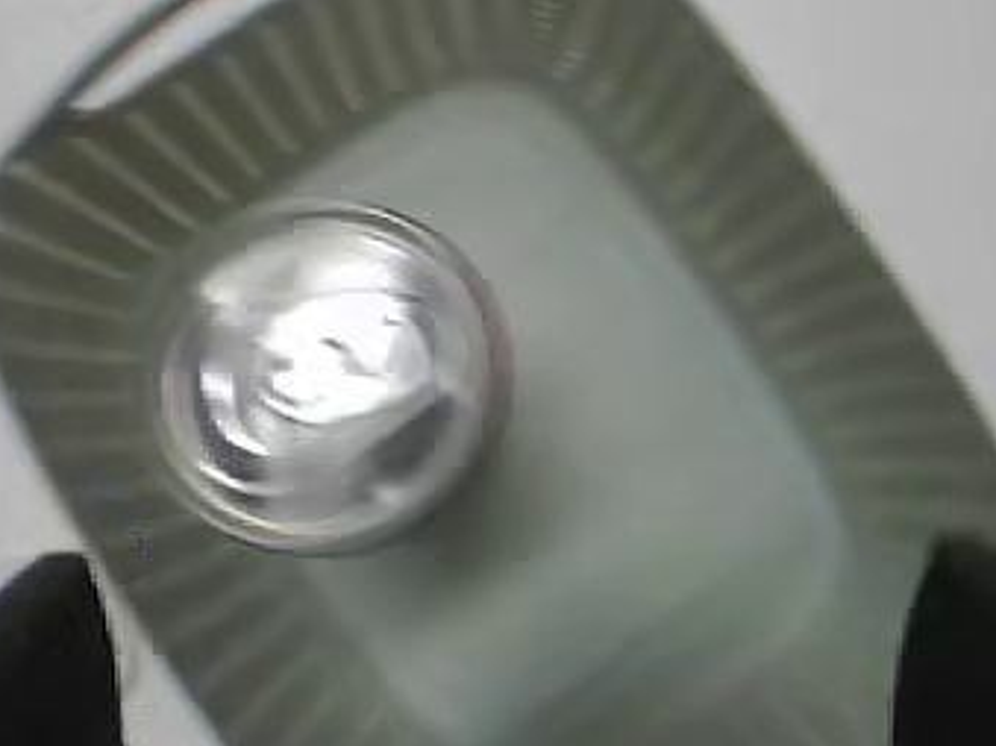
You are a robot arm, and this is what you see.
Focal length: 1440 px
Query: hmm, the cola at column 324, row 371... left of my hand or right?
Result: left
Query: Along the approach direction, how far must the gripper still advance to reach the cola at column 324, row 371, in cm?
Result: 10.6
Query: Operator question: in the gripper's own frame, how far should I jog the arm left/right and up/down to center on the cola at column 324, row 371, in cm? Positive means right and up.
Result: [-2.9, -2.1]
